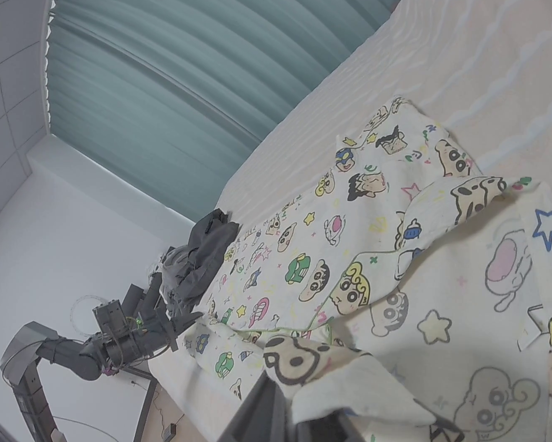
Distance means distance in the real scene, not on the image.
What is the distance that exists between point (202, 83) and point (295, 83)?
2.302 feet

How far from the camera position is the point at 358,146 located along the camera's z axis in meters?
0.316

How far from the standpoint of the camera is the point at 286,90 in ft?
4.734

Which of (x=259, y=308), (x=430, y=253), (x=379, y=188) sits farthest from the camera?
(x=259, y=308)

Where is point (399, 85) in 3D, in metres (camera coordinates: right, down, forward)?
(0.220, -0.252, 0.332)

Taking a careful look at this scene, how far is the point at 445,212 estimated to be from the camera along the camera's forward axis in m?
0.130

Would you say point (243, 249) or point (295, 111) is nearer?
point (243, 249)

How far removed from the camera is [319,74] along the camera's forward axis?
51.70 inches

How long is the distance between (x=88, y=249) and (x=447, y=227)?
3.034m

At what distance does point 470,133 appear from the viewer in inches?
6.51

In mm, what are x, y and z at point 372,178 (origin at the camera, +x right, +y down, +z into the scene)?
(116, -54, 249)

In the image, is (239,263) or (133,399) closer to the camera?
(239,263)

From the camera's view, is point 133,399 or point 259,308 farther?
point 133,399

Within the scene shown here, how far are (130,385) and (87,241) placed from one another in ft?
5.727

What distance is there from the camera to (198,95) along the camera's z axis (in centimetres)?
155.7

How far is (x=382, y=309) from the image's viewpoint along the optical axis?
0.155m

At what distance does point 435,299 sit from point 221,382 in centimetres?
31.1

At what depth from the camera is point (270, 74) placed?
137.4 cm

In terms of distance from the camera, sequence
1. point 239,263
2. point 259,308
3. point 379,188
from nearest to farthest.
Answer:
1. point 379,188
2. point 259,308
3. point 239,263

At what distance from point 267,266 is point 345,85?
0.635 meters

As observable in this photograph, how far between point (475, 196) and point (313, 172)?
0.345m

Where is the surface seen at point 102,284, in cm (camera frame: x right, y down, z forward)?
(-204.2, 67.7, 206.1)

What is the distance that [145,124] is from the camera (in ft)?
5.941
